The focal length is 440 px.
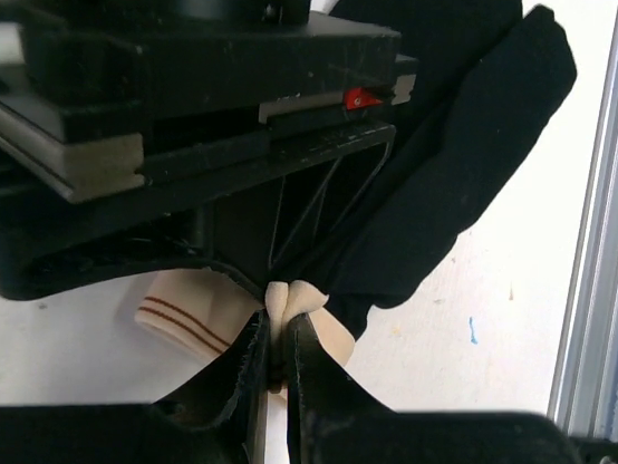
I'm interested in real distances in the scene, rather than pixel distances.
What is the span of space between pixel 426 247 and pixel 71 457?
7.76 inches

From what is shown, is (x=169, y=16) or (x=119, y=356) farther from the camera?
(x=119, y=356)

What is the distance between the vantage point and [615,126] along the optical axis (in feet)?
0.994

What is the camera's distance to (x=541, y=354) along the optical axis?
27.0cm

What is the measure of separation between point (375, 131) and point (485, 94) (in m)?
0.157

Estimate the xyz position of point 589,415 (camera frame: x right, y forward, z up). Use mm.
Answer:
(190, 288, -124)

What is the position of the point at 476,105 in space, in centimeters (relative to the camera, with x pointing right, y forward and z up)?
(8.9, 23.3, 6.7)

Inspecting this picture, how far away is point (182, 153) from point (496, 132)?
0.717 feet

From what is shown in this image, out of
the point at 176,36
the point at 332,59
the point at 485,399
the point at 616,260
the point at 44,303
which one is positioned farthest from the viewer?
the point at 616,260

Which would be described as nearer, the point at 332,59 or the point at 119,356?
the point at 332,59

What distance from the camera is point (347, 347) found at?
162mm

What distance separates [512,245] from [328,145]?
199 millimetres

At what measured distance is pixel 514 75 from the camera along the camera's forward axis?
9.79 inches

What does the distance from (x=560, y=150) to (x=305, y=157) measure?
24.9 centimetres

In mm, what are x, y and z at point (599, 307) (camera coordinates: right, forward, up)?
(198, 292, -51)

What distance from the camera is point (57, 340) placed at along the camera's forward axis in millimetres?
148

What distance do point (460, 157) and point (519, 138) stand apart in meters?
0.055

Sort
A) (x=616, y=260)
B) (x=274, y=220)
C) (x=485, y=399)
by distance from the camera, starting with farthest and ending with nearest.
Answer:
(x=616, y=260) > (x=485, y=399) > (x=274, y=220)

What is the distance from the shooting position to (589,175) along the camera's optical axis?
0.292 meters

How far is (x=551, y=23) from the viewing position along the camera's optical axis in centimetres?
26.3

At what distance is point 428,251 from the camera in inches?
8.46

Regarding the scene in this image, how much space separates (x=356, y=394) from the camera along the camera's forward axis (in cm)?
7.9

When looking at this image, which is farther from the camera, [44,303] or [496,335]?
[496,335]
